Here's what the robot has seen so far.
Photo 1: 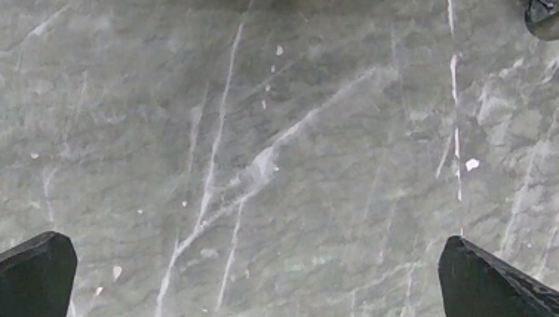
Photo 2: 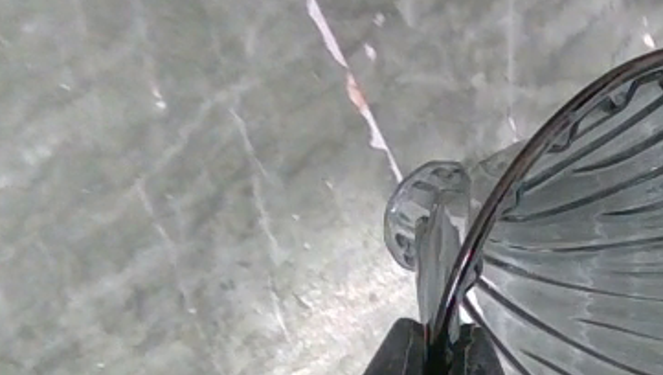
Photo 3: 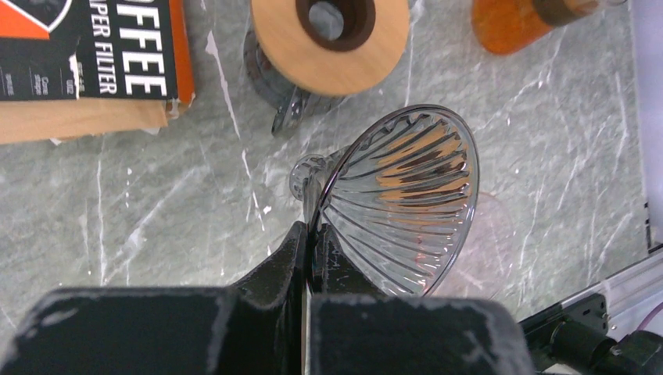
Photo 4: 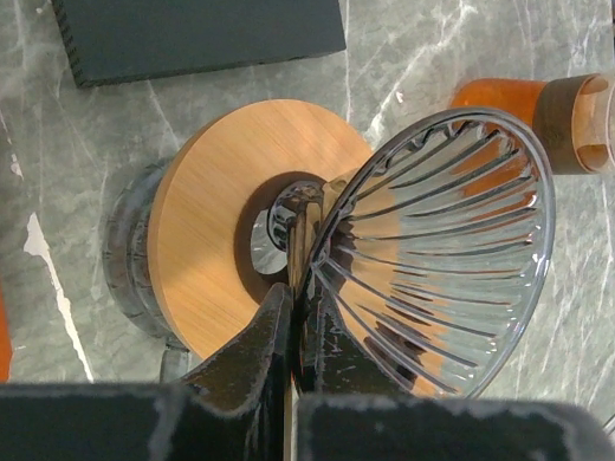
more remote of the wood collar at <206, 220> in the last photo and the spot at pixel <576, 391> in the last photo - the spot at pixel <576, 391> in the last photo
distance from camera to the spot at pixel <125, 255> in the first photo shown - 33.1cm
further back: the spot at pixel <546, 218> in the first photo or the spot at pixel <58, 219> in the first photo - the spot at pixel <546, 218> in the first photo
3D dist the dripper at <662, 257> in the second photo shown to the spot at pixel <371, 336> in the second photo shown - 10.6cm
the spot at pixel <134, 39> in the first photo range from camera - 33.1cm
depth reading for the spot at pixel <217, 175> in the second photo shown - 23.5cm
